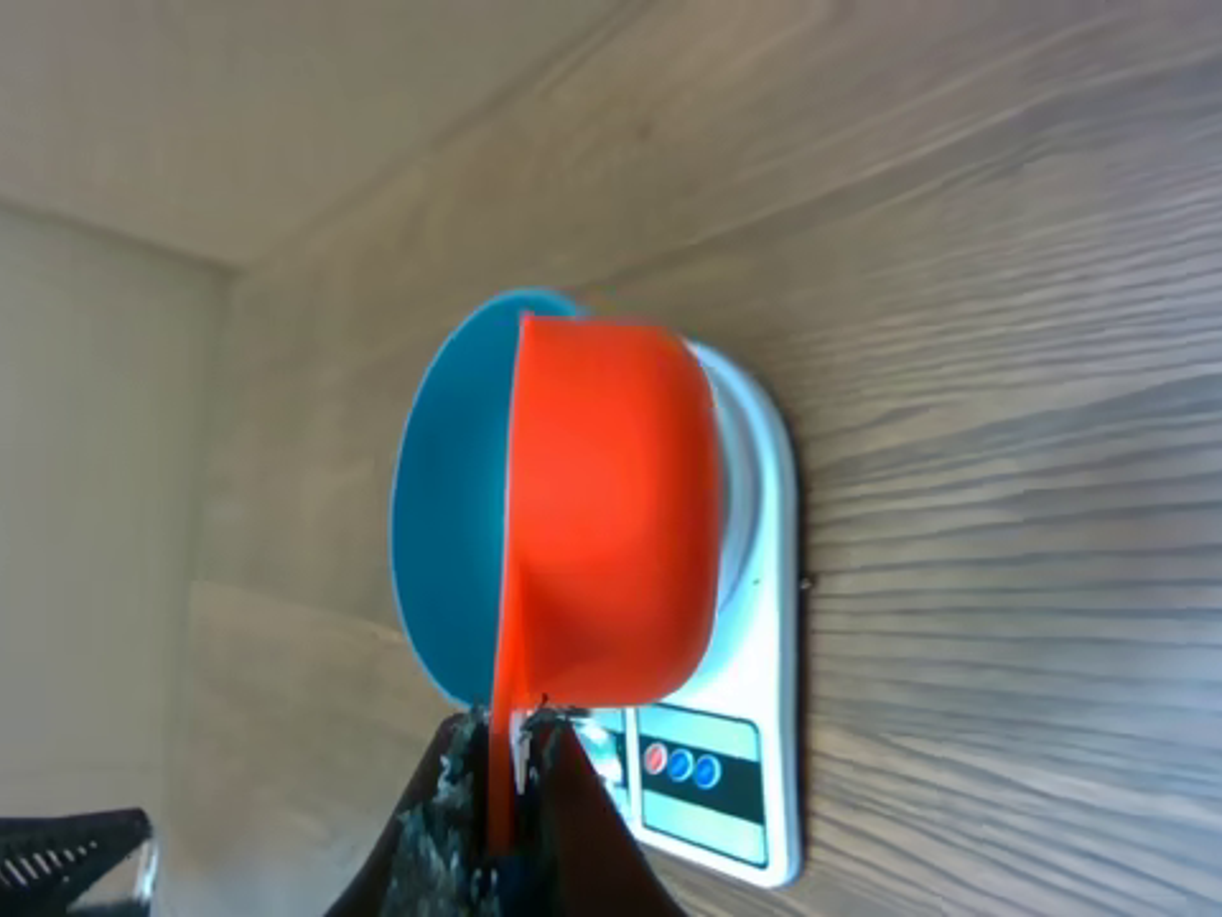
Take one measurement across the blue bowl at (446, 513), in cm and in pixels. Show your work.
Real span ~ 16.4 cm
Opposite edges: (423, 664), (512, 290)
Apparent span = sqrt((512 - 423)**2 + (664 - 290)**2) = 384 px
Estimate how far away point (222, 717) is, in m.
0.840
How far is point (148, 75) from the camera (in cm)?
59.2
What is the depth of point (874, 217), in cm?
32.7
